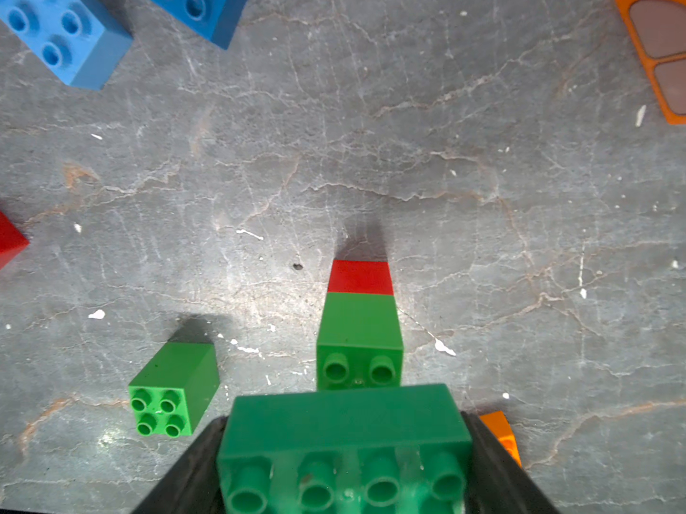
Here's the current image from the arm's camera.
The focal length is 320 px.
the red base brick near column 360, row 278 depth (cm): 16.6
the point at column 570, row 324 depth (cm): 19.2
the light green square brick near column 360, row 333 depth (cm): 12.5
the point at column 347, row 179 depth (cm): 17.0
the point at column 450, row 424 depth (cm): 8.4
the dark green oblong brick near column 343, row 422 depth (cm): 8.4
